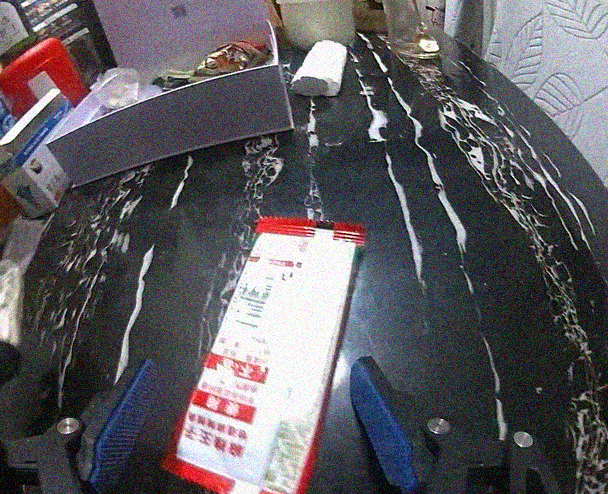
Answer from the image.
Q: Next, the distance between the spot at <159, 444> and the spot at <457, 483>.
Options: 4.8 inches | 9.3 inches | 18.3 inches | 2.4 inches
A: 4.8 inches
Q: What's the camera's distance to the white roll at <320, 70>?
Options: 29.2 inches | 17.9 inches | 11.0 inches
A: 11.0 inches
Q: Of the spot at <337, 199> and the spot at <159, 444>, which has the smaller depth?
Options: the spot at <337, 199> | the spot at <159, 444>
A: the spot at <159, 444>
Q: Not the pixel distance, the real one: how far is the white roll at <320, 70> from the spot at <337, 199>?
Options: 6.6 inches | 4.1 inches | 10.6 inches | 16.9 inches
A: 6.6 inches
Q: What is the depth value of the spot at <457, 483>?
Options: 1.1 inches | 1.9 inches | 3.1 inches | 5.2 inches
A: 1.9 inches
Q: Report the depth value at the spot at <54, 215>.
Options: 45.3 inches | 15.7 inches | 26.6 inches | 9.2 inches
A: 9.2 inches
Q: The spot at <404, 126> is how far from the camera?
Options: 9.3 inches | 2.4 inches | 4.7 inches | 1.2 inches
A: 9.3 inches
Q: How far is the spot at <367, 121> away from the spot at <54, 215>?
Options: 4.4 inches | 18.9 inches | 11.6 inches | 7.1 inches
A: 11.6 inches
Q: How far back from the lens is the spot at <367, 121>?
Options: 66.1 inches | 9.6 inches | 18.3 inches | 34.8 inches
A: 9.6 inches
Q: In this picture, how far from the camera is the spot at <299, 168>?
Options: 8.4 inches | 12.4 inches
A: 8.4 inches
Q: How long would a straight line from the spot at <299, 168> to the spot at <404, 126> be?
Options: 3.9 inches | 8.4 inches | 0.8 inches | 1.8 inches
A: 3.9 inches
